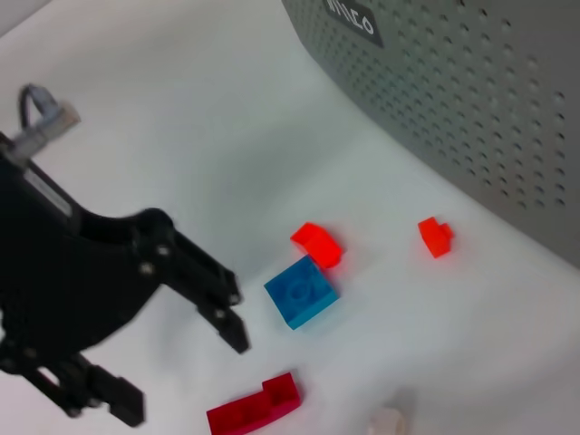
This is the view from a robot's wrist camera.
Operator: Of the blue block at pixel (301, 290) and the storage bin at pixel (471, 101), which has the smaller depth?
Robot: the storage bin
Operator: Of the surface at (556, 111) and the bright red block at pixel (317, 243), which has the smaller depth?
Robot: the surface at (556, 111)
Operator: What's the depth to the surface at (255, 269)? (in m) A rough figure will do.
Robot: 0.34m
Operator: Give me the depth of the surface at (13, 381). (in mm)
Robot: 372mm
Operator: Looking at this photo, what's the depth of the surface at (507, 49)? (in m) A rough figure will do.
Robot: 0.19m
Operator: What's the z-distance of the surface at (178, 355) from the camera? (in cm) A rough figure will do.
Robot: 33cm
